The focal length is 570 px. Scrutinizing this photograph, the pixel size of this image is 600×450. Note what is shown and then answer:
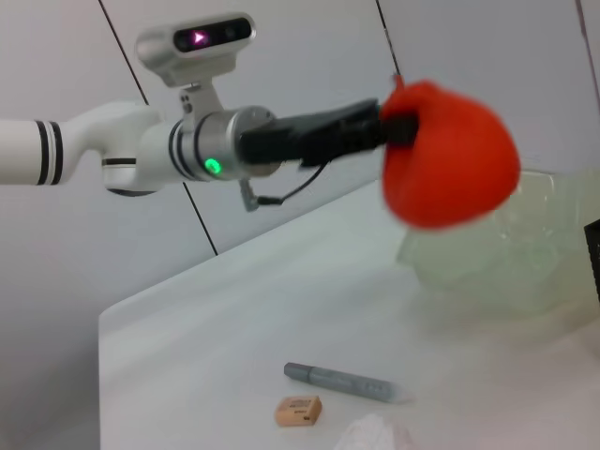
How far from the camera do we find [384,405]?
1.391ft

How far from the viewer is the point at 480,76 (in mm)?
773

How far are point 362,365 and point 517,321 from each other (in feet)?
0.433

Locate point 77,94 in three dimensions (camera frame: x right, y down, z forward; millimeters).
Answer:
(-324, -187, 811)

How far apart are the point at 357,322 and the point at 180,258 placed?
1.415 ft

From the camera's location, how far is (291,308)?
63.3cm

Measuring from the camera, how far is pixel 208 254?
0.918 metres

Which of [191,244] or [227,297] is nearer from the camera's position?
[227,297]

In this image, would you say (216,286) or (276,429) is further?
(216,286)

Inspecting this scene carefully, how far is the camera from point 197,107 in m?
0.460

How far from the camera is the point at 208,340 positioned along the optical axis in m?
0.633

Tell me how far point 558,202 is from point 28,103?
0.687m

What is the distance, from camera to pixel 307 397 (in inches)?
17.53

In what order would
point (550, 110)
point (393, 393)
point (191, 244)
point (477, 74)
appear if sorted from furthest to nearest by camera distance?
point (191, 244), point (477, 74), point (550, 110), point (393, 393)

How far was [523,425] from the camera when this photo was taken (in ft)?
1.180

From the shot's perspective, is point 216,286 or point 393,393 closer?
point 393,393

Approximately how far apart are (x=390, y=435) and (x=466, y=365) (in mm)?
92

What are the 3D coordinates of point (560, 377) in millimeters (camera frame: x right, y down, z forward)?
(172, 102, 388)

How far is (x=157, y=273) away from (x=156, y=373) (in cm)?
30.8

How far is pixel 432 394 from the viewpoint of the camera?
16.41 inches

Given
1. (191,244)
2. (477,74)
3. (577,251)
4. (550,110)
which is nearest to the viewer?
(577,251)

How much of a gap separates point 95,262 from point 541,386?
0.672m

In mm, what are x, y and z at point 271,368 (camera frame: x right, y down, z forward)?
(-33, 133, 530)
